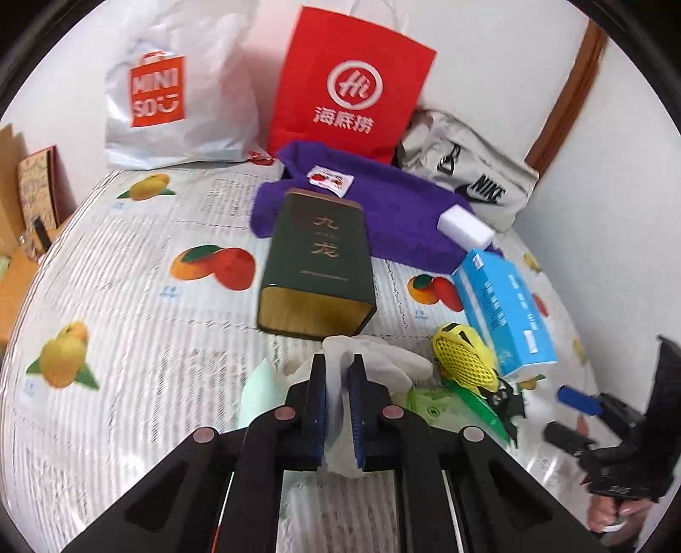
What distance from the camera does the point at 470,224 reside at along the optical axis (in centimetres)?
34.7

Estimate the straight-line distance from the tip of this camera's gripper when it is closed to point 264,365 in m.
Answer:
0.048

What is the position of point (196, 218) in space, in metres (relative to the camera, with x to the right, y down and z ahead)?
(-0.157, -0.087, 0.254)

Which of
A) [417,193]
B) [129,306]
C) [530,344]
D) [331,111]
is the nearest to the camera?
[129,306]

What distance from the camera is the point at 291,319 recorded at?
187mm

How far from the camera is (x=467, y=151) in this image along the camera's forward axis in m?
0.388

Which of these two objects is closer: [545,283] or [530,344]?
[530,344]

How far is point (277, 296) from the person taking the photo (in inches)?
6.54

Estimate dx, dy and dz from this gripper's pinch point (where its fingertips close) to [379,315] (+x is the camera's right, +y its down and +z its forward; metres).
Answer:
(0.042, -0.015, 0.118)

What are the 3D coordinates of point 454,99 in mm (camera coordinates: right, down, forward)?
(271, -448, 427)

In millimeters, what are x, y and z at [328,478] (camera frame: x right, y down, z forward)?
(-5, 124, 145)

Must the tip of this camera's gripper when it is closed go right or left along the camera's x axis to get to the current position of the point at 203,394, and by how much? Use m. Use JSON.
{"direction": "left", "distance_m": 0.092}

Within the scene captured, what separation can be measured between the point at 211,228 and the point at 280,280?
0.149 meters

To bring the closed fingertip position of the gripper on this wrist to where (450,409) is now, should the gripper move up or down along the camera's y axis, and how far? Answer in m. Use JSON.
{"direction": "down", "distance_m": 0.049}

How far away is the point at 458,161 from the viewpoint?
1.317 feet

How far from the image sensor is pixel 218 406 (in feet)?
0.508

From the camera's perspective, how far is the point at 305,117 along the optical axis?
342mm

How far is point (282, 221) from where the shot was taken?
19.6 centimetres

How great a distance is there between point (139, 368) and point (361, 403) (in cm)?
16.8

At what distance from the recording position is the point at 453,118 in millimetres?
355

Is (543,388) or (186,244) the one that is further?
(543,388)

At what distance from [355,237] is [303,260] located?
0.055 metres

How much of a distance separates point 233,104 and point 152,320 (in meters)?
0.287

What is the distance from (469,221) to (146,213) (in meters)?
0.441

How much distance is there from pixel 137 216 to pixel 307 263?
22.9cm

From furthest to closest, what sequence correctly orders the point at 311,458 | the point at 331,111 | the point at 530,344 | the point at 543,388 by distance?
the point at 331,111 → the point at 543,388 → the point at 530,344 → the point at 311,458
